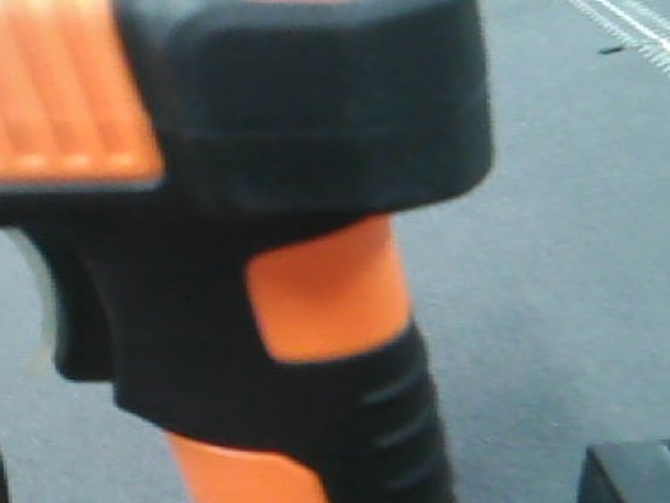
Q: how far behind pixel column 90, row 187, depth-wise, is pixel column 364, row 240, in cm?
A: Approx. 2.3 cm.
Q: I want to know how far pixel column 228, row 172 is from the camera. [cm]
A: Approx. 9.8 cm.
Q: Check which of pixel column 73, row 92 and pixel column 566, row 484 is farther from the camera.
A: Pixel column 566, row 484.
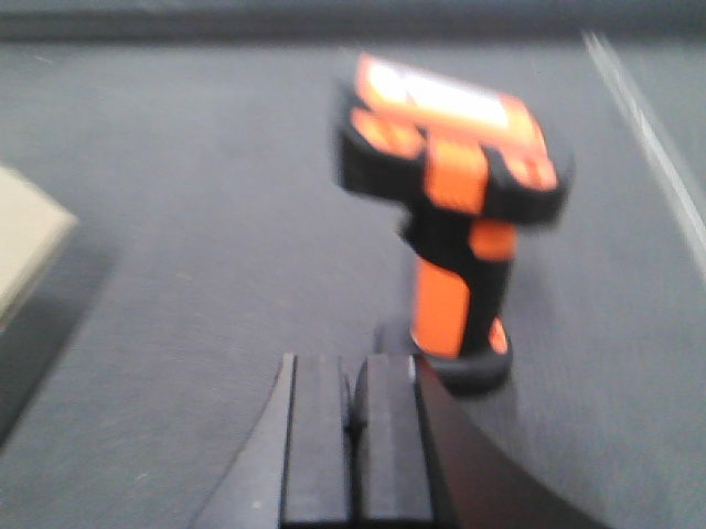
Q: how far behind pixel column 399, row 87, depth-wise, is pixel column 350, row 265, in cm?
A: Approx. 18.2 cm.
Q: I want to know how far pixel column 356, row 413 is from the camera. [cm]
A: Approx. 10.0 cm.
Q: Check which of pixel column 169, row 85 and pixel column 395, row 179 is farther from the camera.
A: Pixel column 169, row 85.
